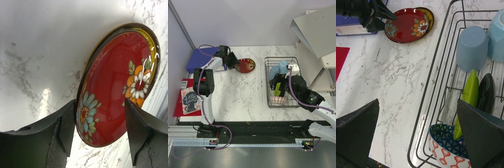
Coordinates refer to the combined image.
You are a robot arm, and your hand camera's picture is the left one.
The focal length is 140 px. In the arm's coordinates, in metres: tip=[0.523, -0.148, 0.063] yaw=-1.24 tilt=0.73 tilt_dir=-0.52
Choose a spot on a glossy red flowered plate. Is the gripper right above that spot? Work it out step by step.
Glossy red flowered plate: pixel (117, 80)
Spot straight below the gripper: (90, 93)
Error right in the picture ≈ 0.049 m
Error up in the picture ≈ 0.003 m
Picture right, in the arm's axes = (cos(yaw), sin(yaw)) = (cos(-1.24), sin(-1.24)) = (0.325, -0.946)
Picture up, in the arm's axes = (-sin(yaw), cos(yaw)) = (0.946, 0.325)
Move = error right × picture right + error up × picture up = 0.049 × (0.325, -0.946) + 0.003 × (0.946, 0.325) = (0.019, -0.045) m
New position = tip + move = (0.523, -0.148) + (0.019, -0.045) = (0.542, -0.193) m
Distance to move = √(0.019² + (-0.045)²) = 0.049 m
Lined up (within 0.02 m)? 0.049 ≥ 0.02, so no
